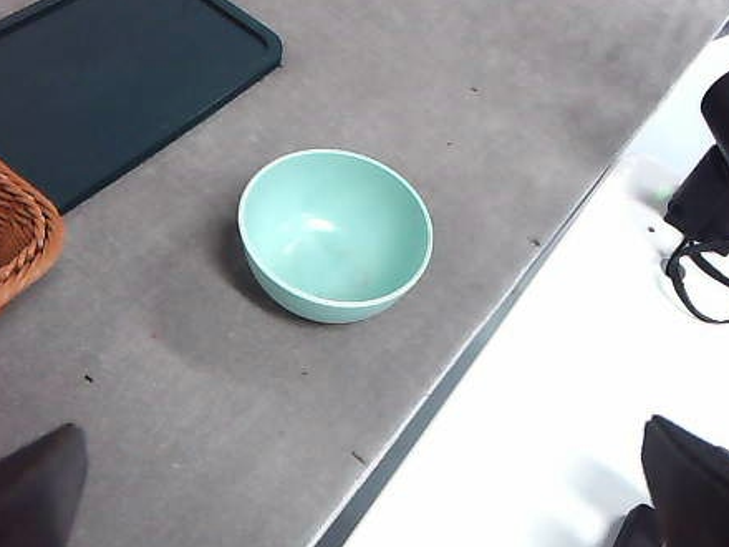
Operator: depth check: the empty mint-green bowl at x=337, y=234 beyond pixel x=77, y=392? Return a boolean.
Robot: true
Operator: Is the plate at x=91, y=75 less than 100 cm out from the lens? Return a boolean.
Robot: true
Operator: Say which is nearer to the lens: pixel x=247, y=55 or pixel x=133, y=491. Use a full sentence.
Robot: Of pixel x=247, y=55 and pixel x=133, y=491, the one in front from the camera's view is pixel x=133, y=491.
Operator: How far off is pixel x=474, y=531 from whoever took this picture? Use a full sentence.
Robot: The range from the camera to pixel x=474, y=531 is 42.2 cm.
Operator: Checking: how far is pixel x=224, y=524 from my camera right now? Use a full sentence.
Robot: Looking through the camera, pixel x=224, y=524 is about 39.7 cm away.
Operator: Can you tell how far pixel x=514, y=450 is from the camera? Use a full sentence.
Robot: From where the picture was taken, pixel x=514, y=450 is about 45.5 cm away.
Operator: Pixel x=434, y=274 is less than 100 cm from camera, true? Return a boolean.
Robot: true
